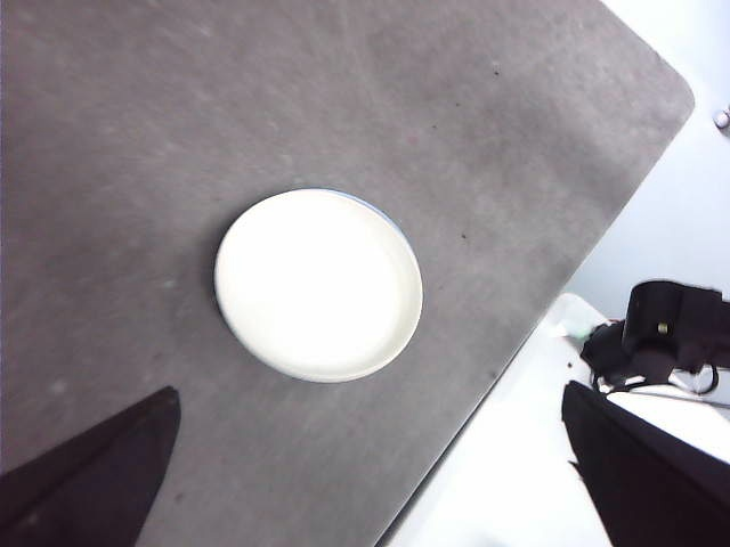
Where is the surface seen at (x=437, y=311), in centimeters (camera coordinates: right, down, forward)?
(6.8, 4.1, 55.6)

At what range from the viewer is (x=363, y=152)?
0.604m

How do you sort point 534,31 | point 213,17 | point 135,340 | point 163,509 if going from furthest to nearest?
point 534,31
point 213,17
point 135,340
point 163,509

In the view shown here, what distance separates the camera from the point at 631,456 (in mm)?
93

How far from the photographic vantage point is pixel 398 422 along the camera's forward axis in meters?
0.501

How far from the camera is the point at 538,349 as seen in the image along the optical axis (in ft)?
1.875

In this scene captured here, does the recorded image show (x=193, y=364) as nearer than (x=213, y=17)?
Yes

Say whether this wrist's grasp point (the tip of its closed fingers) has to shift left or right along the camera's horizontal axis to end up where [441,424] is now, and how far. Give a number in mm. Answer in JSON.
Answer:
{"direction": "right", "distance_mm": 66}

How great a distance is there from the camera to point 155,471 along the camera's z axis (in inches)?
4.36

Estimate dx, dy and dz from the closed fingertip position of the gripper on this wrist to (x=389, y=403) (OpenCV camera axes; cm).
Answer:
(1.4, 9.7, 38.2)

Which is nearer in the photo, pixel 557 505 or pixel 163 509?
pixel 163 509

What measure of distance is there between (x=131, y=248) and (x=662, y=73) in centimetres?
80.0

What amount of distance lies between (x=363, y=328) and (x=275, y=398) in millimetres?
107

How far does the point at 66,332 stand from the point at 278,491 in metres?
0.229

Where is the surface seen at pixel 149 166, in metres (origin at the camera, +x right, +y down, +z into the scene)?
(-0.225, -0.108, 0.523)

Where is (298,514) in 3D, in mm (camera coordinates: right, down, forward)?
(-65, 207, 448)

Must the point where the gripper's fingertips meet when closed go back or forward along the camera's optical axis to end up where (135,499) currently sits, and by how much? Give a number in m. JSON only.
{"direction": "back", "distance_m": 0.020}

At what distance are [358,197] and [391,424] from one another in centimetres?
24.7

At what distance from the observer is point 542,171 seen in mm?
669

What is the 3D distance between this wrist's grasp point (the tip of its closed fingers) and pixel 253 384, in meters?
0.376

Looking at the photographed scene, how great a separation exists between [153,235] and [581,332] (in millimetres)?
468

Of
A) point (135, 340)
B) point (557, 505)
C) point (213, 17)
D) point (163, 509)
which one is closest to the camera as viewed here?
point (163, 509)

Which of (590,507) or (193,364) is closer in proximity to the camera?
(193,364)

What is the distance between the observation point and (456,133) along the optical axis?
651mm

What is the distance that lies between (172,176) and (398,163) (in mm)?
250

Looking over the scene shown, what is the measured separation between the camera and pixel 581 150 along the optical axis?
2.298ft

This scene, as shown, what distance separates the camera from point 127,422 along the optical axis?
10.2cm
